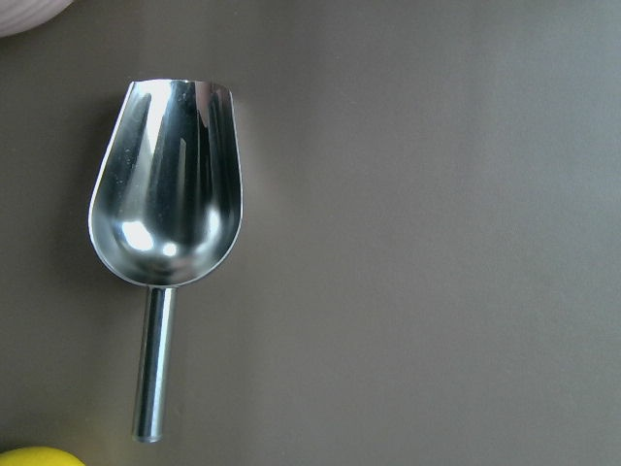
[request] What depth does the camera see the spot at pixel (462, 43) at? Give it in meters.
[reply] approx. 0.322 m
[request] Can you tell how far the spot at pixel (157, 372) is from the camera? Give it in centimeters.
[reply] approx. 27.8 cm
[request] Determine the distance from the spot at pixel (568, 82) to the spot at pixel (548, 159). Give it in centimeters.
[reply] approx. 5.8 cm
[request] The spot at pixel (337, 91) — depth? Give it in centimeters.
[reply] approx. 32.4 cm
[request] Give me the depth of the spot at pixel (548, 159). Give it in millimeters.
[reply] approx. 326 mm
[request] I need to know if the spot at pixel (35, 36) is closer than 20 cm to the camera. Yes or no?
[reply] no
